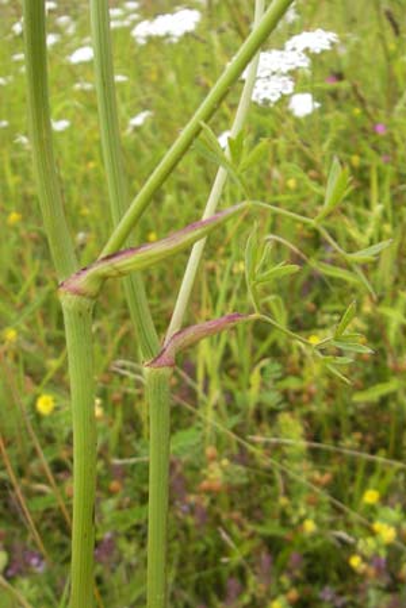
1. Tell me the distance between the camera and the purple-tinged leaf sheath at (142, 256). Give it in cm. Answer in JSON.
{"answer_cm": 19.4}
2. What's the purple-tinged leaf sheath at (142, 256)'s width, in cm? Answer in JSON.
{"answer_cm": 0.3}
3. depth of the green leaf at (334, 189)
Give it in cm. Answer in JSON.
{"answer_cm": 19.1}
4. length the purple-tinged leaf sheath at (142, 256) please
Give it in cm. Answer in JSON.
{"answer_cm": 3.3}
